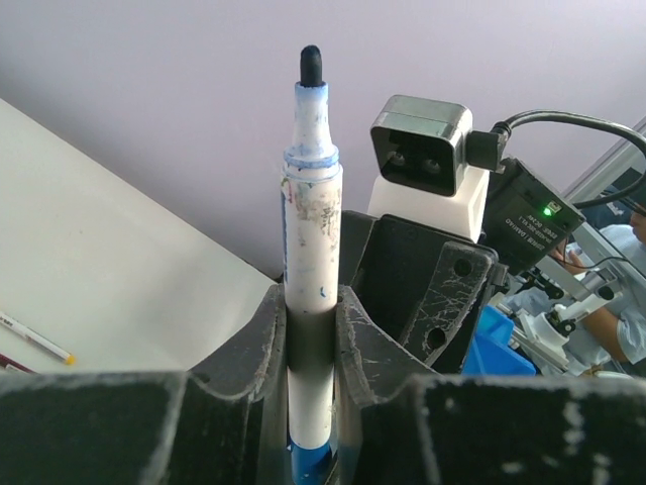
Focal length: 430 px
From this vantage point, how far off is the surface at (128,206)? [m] 0.728 metres.
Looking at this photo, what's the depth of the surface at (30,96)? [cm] Somewhere near 78.9 centimetres.
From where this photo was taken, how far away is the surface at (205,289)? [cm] It's about 69.3 centimetres away.
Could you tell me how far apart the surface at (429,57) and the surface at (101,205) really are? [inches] It's about 22.4 inches.
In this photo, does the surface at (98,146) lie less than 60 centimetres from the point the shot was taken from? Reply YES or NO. NO
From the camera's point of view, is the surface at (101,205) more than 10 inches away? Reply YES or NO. YES
